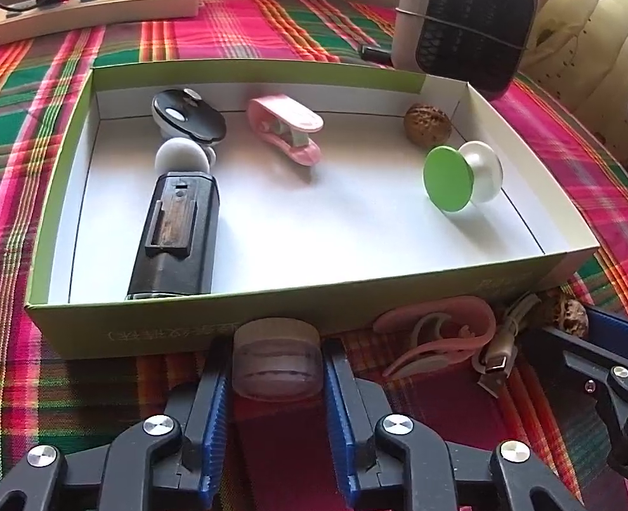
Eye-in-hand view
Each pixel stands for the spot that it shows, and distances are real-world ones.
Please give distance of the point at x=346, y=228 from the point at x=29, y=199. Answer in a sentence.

Going straight from the point at x=346, y=228 to the point at x=29, y=199 covers 0.150 metres.

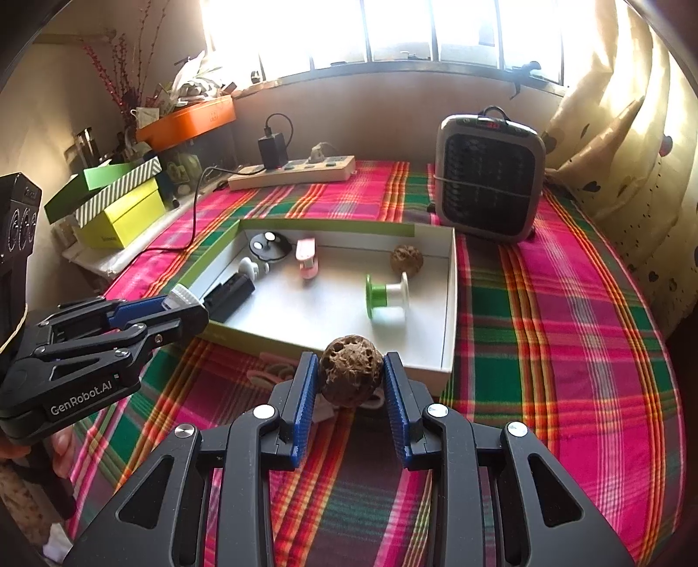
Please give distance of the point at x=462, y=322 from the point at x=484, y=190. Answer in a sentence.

Going straight from the point at x=462, y=322 to the point at x=484, y=190 covers 0.136 metres.

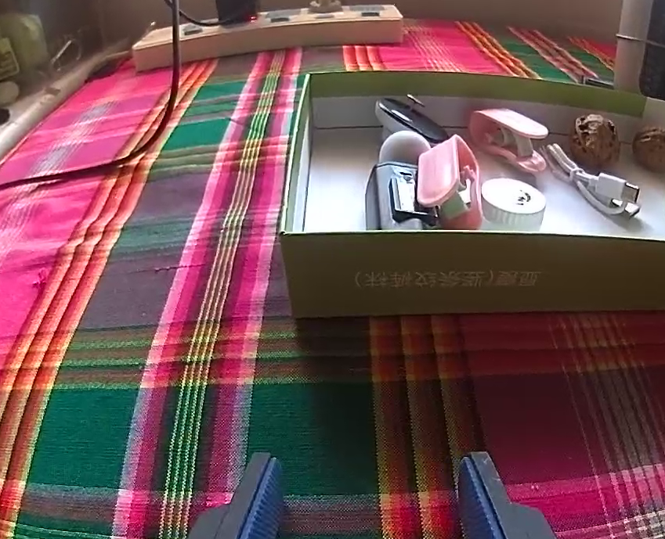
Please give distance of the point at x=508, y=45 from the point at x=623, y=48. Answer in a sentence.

Going straight from the point at x=508, y=45 to the point at x=623, y=48 covers 0.159 metres.

